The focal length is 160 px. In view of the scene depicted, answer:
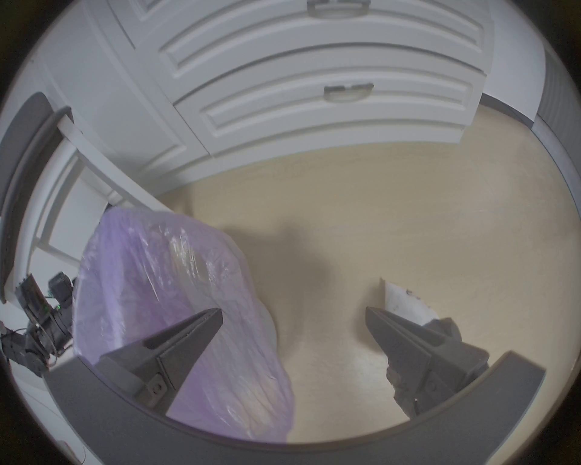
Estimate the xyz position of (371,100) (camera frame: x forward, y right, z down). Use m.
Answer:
(0.269, 0.187, -0.303)

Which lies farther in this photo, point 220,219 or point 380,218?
point 220,219

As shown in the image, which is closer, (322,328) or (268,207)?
(322,328)

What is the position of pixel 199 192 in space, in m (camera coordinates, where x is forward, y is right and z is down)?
(0.481, -0.310, -0.139)

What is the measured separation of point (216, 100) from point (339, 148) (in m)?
0.340

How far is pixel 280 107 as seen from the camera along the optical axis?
302 mm

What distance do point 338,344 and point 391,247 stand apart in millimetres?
192

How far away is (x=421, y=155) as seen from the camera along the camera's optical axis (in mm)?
326

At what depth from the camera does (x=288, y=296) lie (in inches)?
10.61

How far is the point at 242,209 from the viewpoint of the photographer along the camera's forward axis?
0.390m

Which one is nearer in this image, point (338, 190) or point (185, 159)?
point (338, 190)

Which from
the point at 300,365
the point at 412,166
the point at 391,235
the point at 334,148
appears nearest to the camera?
the point at 300,365

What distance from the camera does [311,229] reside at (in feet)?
1.040

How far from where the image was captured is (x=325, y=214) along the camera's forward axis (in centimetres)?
32.3

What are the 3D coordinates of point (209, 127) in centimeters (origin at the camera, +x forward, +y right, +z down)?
(33.4, -21.0, -27.4)

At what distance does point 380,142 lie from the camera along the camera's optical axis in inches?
14.74

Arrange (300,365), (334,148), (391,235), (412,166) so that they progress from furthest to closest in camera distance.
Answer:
(334,148), (412,166), (391,235), (300,365)

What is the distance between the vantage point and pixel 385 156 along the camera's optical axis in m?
0.352

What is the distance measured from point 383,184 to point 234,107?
0.391 m

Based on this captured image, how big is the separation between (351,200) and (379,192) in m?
0.066

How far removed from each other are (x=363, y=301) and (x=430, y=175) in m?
0.348

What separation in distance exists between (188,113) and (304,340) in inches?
21.78

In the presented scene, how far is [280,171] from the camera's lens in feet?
1.363
